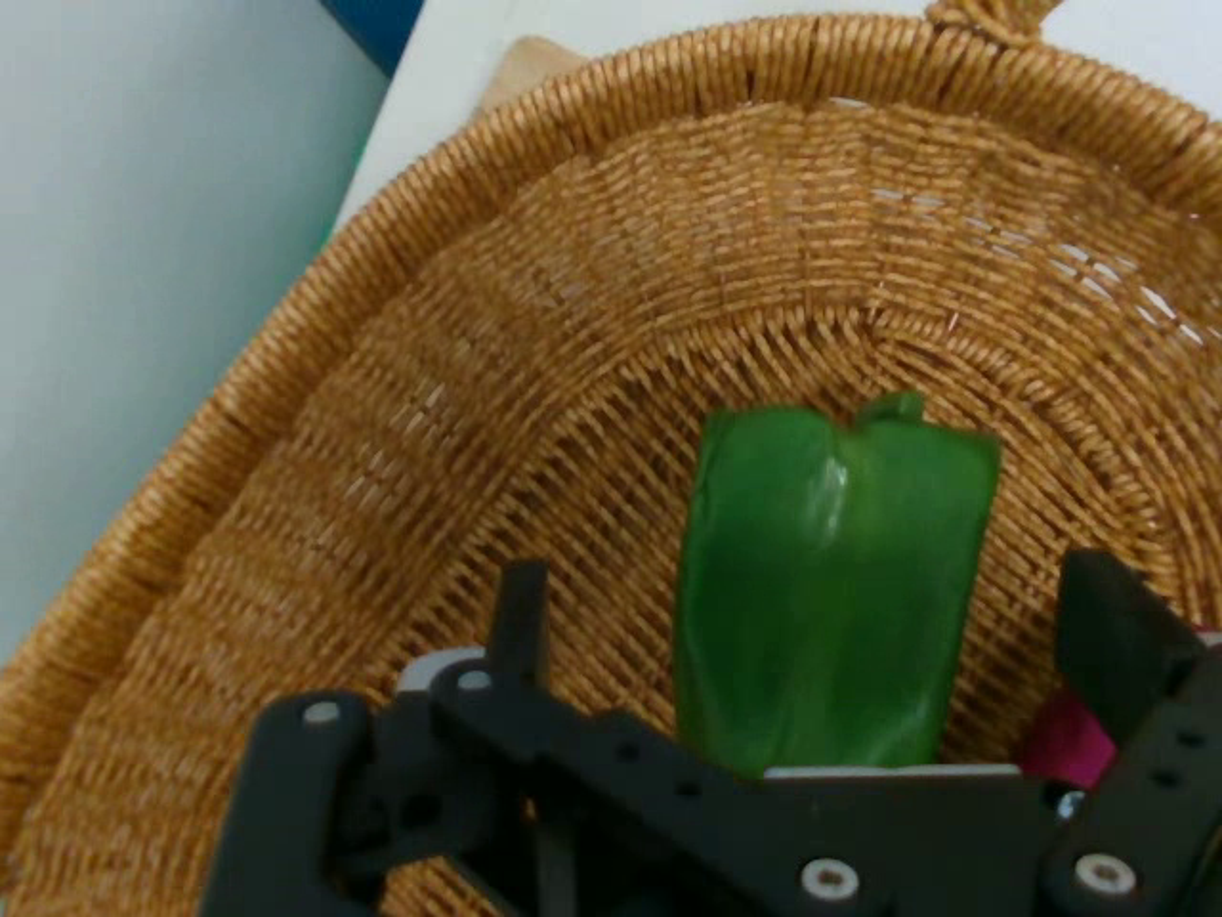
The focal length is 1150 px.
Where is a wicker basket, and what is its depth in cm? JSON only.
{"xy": [382, 438], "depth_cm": 29.0}
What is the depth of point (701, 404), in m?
0.301
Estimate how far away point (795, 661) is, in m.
0.224
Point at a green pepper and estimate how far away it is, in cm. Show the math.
Location: (835, 581)
Opposite edges: (680, 555), (967, 608)
Span in pixels = √((967 − 680)² + (608 − 555)²) = 292 px
Real span ≈ 5.6 cm
Distance = focal length × real span ÷ span in pixels = 1150 × 5.6 ÷ 292 = 22.1 cm
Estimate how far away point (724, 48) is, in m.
0.237
